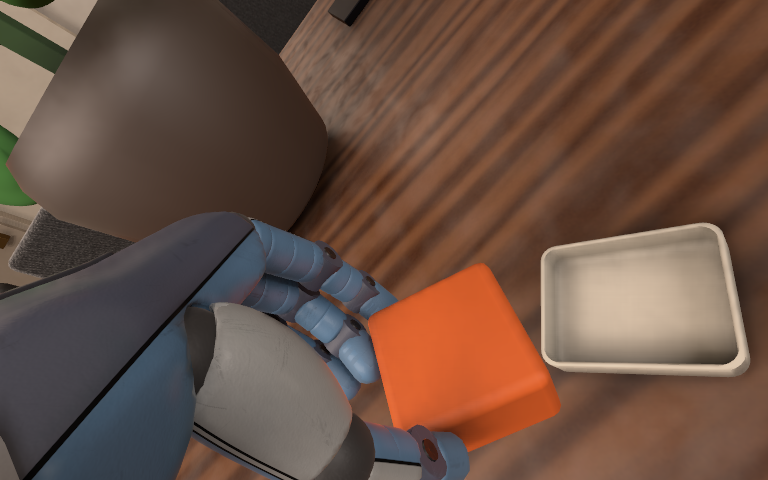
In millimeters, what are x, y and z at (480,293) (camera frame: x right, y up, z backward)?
(33, -18, -144)

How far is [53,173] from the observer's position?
1.286ft

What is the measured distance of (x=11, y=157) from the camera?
404 mm

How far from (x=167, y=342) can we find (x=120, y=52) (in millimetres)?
403

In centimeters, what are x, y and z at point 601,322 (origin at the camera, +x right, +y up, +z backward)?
(13.8, -5.2, -26.9)

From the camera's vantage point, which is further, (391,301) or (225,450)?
(391,301)

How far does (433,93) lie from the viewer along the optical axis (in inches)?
19.27

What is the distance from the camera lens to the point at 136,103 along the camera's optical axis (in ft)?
1.231

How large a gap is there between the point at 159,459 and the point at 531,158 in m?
0.352

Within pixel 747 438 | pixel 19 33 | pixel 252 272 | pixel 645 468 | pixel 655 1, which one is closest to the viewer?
pixel 252 272

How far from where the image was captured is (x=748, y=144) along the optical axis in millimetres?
255

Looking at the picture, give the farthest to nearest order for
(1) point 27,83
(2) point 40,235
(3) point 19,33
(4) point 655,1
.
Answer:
(1) point 27,83
(2) point 40,235
(3) point 19,33
(4) point 655,1

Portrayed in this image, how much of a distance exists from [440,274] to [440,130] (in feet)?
0.550

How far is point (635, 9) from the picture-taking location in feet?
1.138

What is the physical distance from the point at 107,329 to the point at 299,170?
467 mm

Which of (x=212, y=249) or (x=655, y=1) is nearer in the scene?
(x=212, y=249)

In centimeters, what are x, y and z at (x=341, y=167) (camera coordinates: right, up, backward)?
(-5.7, 9.6, -56.4)

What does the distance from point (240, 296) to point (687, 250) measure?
26.4 centimetres

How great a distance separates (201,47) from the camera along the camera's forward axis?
0.409 meters

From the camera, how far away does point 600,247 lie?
275 mm

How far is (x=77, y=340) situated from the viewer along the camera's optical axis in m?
0.058

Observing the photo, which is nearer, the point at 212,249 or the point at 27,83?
the point at 212,249

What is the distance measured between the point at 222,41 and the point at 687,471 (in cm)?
50.1
